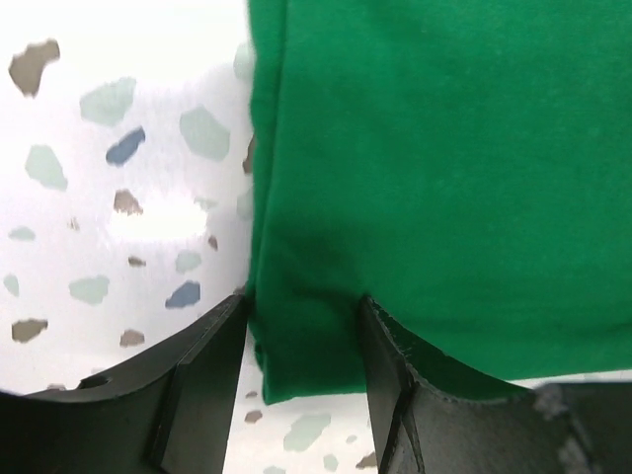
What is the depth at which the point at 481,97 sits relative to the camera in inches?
5.05

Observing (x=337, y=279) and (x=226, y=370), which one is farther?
(x=337, y=279)

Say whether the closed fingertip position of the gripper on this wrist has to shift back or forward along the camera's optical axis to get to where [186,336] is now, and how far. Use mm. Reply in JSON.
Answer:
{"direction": "back", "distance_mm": 48}

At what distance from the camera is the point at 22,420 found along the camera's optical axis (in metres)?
0.040

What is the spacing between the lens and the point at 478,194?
0.140 meters

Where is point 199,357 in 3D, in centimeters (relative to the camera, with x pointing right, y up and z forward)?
(-2.8, -2.7, 8.9)

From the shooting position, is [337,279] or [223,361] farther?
[337,279]

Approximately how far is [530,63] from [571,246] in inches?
2.77

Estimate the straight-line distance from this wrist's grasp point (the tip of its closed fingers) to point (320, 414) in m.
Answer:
0.061

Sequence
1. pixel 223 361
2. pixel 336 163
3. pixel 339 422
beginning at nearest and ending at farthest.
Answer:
pixel 223 361 < pixel 336 163 < pixel 339 422

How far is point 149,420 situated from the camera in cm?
6.3

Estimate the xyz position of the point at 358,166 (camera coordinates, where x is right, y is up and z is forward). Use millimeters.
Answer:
(13, 26, 134)

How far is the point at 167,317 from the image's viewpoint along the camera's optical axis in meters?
0.151

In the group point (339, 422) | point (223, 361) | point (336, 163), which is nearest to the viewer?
point (223, 361)

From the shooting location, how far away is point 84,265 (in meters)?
0.140

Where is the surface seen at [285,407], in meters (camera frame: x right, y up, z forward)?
(-0.016, -0.075, 0.171)

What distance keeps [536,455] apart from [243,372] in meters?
0.142

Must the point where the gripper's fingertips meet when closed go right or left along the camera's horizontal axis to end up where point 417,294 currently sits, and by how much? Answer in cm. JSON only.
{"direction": "right", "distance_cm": 4.5}

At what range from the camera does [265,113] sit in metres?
0.126

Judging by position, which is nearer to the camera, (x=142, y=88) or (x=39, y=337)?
(x=142, y=88)

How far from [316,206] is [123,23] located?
0.268 feet

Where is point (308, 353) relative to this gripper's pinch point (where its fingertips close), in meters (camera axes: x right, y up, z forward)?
(0.003, -0.022, 0.009)

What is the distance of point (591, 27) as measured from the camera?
0.401ft

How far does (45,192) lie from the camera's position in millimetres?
130

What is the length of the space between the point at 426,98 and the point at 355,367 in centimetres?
10.9

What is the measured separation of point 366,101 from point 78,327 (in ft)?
0.452

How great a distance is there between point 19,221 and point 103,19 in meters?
0.074
